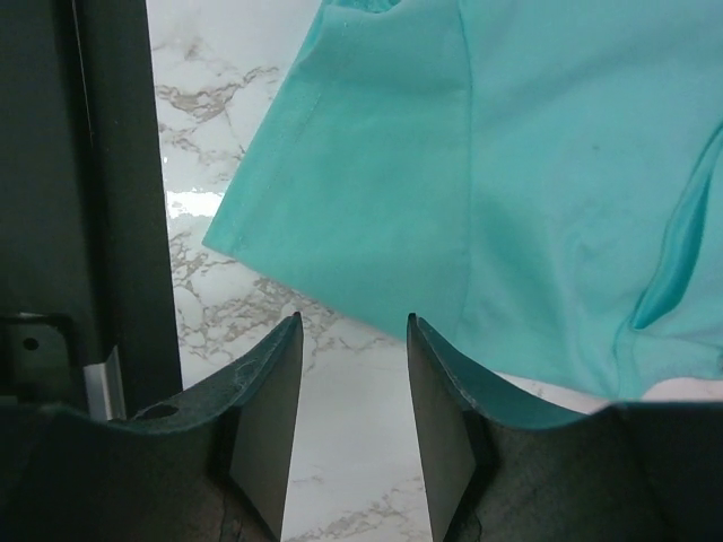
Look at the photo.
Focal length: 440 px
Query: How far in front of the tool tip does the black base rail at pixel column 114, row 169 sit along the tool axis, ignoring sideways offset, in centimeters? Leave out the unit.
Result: 8.1
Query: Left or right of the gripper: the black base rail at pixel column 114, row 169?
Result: left
